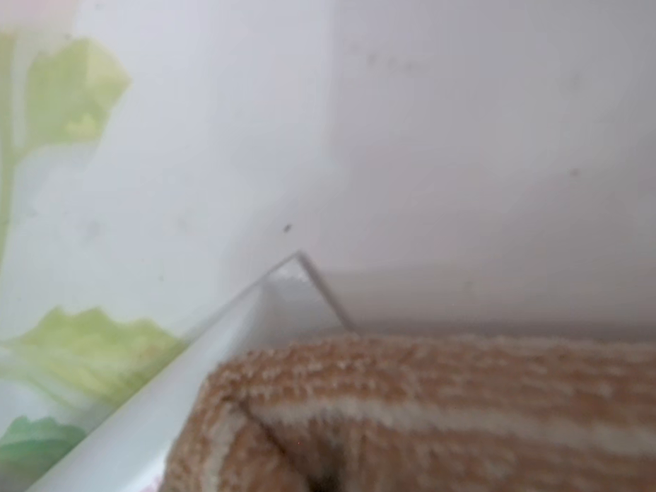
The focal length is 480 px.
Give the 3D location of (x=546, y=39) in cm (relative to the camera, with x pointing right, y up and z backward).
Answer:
(2.8, 2.5, -6.4)

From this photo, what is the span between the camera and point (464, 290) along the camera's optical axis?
81mm

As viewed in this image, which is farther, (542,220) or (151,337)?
(151,337)

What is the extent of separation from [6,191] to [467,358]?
9.9cm

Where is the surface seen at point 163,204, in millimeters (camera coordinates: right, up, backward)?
(-32, 8, -90)

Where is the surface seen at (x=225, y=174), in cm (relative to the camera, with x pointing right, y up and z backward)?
(-1.9, 1.2, -8.3)

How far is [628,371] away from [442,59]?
1.94 inches

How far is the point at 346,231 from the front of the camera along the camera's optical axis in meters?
0.082

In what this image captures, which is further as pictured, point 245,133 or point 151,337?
point 151,337

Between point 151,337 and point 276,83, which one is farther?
point 151,337

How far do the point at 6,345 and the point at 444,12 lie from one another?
12.8 cm

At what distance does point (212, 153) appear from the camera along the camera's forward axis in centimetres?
8.2

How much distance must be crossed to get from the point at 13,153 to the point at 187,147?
4.2cm

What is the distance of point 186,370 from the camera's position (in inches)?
3.93

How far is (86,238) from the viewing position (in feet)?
0.323

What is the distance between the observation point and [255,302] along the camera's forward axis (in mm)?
93

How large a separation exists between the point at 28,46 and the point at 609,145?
98 millimetres

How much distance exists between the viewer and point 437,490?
7.7 centimetres

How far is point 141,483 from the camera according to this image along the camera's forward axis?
0.342 ft

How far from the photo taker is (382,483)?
7.9 cm

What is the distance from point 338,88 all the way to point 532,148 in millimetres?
29
